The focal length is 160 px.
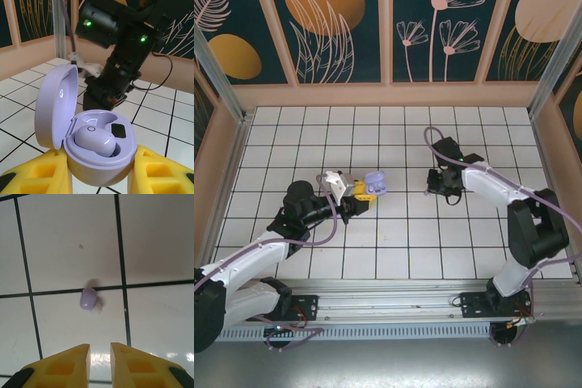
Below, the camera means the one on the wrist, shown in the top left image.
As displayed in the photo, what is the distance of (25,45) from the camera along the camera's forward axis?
0.669 metres

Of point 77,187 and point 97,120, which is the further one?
point 77,187

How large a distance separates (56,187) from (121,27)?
0.232m

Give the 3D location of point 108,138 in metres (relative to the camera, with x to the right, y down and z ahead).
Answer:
(0.006, 0.020, 0.078)

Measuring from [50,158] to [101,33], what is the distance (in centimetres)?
20.7

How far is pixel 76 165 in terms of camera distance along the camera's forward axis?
7.3 cm

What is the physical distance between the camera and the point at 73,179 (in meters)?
0.301

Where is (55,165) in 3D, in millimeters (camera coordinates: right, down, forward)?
(-18, 30, 69)

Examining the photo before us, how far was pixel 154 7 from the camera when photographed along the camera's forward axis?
0.666ft

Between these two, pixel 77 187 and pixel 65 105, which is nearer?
pixel 65 105

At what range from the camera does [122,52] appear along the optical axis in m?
0.255

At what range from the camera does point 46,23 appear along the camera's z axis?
743 mm

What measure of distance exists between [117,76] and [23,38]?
54.8 cm

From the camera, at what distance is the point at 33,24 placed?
0.673 metres

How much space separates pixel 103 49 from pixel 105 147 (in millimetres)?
743

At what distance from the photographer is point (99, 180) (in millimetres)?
74

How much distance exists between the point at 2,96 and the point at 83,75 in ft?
1.119

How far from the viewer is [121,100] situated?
0.958 ft

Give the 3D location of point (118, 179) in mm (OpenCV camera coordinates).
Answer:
(10, 39, 75)

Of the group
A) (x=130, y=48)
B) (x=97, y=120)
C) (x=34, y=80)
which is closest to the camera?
(x=97, y=120)

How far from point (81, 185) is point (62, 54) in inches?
28.28

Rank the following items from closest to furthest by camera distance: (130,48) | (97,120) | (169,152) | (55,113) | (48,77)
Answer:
(48,77) → (55,113) → (97,120) → (130,48) → (169,152)

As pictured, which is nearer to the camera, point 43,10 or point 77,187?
point 77,187
